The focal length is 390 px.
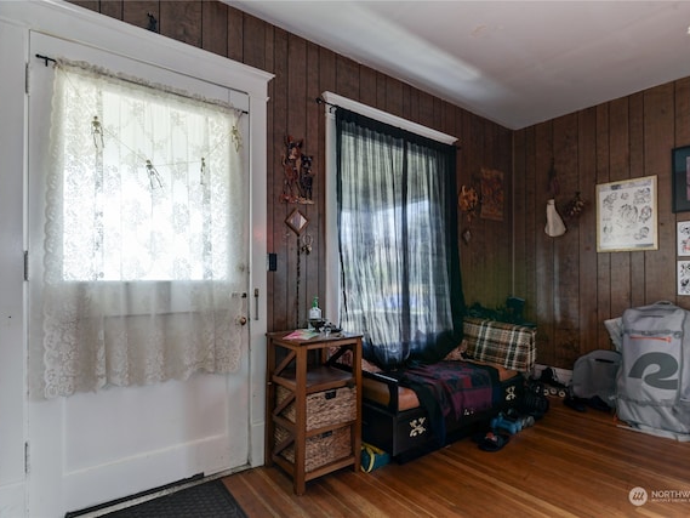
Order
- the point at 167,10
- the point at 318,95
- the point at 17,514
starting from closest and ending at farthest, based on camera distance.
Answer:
1. the point at 17,514
2. the point at 167,10
3. the point at 318,95

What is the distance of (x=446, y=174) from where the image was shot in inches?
138

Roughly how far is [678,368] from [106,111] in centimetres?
397

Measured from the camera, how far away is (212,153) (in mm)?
2136

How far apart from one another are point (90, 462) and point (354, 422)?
1326 millimetres

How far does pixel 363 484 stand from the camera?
2108 mm

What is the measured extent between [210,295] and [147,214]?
0.53m

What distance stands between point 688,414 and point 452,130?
2804 mm

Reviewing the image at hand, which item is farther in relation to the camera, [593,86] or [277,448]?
[593,86]

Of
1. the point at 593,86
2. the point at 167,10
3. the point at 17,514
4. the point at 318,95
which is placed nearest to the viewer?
the point at 17,514

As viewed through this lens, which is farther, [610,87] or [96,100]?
[610,87]

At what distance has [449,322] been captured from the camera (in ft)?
11.1

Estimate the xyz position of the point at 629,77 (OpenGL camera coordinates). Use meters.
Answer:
(2.27, 1.45, -3.19)

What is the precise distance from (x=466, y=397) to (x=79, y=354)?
2.28 metres

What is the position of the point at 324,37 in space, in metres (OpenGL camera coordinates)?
(-0.14, 1.46, -2.56)

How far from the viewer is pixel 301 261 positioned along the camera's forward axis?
2.55 meters

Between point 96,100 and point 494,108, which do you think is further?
point 494,108

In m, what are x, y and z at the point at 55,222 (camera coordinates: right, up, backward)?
(-1.27, 0.16, -1.66)

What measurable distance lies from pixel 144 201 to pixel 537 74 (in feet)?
9.93

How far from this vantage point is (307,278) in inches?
101

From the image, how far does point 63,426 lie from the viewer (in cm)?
172

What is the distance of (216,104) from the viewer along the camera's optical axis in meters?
2.15

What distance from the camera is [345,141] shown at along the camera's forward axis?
9.05ft
